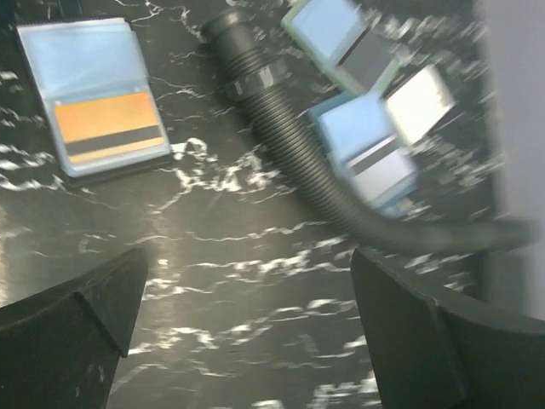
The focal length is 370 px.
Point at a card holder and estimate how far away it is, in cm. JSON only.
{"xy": [86, 63], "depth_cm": 34.0}
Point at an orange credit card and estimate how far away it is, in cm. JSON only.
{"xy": [108, 125], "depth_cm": 34.1}
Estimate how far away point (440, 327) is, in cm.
7.9
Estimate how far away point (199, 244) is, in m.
0.379
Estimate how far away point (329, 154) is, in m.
0.449
